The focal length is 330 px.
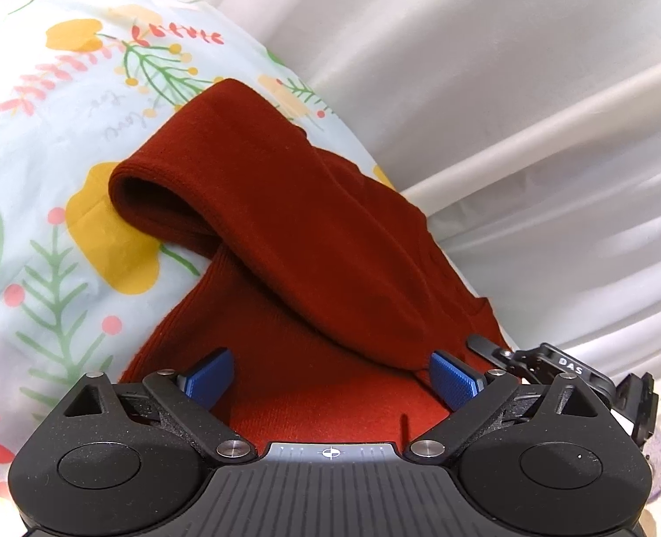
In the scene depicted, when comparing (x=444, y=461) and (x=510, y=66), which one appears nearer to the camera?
(x=444, y=461)

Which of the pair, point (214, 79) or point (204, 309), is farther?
point (214, 79)

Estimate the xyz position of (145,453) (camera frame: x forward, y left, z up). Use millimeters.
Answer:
(52, 39, -38)

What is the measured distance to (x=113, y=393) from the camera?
74 mm

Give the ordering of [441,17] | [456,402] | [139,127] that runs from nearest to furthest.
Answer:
[456,402] < [139,127] < [441,17]

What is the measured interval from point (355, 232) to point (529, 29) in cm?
33.3

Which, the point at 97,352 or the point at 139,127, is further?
the point at 139,127

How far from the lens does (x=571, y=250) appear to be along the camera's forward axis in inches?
17.27

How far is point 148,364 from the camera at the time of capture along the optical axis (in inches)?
5.01

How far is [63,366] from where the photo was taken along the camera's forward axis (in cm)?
9.9

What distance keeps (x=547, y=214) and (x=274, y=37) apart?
463 mm

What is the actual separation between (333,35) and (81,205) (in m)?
0.352

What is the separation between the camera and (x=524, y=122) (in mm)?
334

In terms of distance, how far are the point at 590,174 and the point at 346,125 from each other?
0.362 m

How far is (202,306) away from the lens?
0.149 meters

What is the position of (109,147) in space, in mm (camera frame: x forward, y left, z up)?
(154, 132, 73)

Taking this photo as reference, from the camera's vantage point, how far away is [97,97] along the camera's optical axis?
157 mm

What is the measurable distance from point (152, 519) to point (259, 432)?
0.104 m

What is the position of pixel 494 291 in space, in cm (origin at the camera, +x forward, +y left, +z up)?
(54.6, -29.7, -4.0)

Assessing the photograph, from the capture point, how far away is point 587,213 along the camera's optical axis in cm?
38.9

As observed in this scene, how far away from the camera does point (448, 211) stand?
0.471 m

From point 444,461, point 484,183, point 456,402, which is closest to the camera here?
point 444,461

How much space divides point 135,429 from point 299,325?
0.124m
